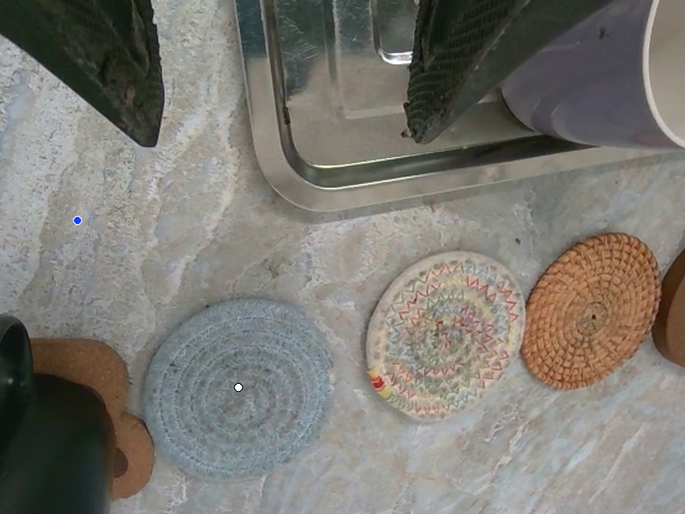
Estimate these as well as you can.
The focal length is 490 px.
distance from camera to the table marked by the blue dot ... 215 mm
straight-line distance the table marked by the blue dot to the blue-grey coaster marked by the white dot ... 114 mm
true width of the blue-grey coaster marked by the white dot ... 102 mm
